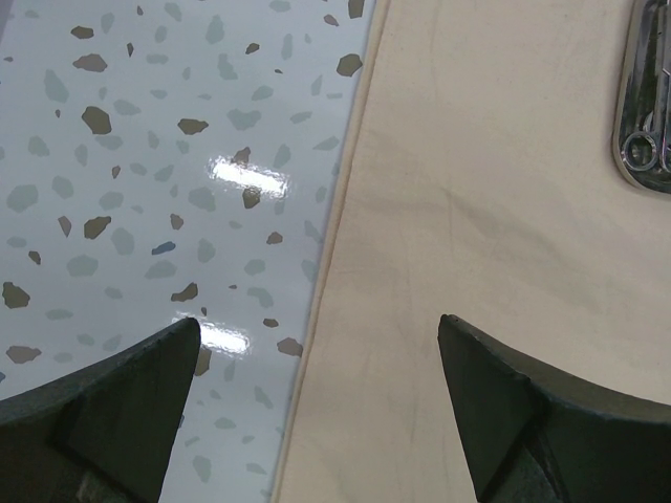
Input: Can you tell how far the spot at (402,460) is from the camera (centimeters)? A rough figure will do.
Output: about 29 centimeters
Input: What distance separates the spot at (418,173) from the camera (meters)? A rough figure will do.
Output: about 0.29 meters
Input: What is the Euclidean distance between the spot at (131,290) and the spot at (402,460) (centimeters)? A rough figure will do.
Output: about 22 centimeters
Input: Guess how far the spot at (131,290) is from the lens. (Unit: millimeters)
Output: about 273 millimeters
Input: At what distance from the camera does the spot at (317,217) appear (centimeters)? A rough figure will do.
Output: about 28 centimeters
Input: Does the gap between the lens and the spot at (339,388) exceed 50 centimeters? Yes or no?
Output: no
